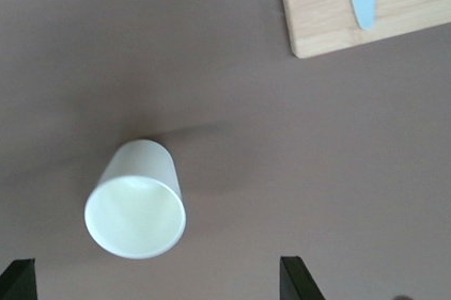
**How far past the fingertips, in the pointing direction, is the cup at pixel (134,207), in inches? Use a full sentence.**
Along the tool axis, the cup at pixel (134,207) sits beyond the tool tip by 8 in.

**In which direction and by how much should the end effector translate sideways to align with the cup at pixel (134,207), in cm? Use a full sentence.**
Compared with the fingertips, the cup at pixel (134,207) sits off to the side by 3 cm to the left.

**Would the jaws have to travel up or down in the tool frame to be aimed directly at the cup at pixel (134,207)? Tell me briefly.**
Move down.

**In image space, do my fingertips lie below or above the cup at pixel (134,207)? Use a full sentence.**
In the camera image, the fingertips are below the cup at pixel (134,207).

